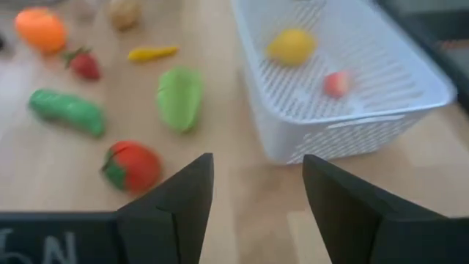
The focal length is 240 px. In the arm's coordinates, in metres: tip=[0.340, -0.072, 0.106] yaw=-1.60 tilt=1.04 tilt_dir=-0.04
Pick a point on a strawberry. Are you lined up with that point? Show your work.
Strawberry: pixel (82, 62)
Going straight down, the gripper lands at: (241, 240)
Error right in the picture ≈ -0.192 m
Error up in the picture ≈ 0.189 m
Picture right, in the arm's axes = (cos(yaw), sin(yaw)) = (cos(-1.60), sin(-1.60)) = (-0.029, -1.000)
Picture up, in the arm's axes = (-sin(yaw), cos(yaw)) = (1.000, -0.029)
Move = error right × picture right + error up × picture up = -0.192 × (-0.029, -1.000) + 0.189 × (1.000, -0.029) = (0.195, 0.187) m
New position = tip + move = (0.340, -0.072) + (0.195, 0.187) = (0.535, 0.115) m
Length of the move = √(0.195² + 0.187²) = 0.270 m
Lined up (within 0.02 m)? 0.270 ≥ 0.02, so no
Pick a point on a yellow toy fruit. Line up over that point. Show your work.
Yellow toy fruit: pixel (294, 45)
Going straight down, the gripper lands at: (241, 240)
Error right in the picture ≈ 0.066 m
Error up in the picture ≈ 0.214 m
Picture right, in the arm's axes = (cos(yaw), sin(yaw)) = (cos(-1.60), sin(-1.60)) = (-0.029, -1.000)
Picture up, in the arm's axes = (-sin(yaw), cos(yaw)) = (1.000, -0.029)
Move = error right × picture right + error up × picture up = 0.066 × (-0.029, -1.000) + 0.214 × (1.000, -0.029) = (0.212, -0.072) m
New position = tip + move = (0.340, -0.072) + (0.212, -0.072) = (0.552, -0.144) m
Length of the move = √(0.212² + (-0.072)²) = 0.224 m
Lined up before the move (within 0.02 m)? 0.224 ≥ 0.02, so no
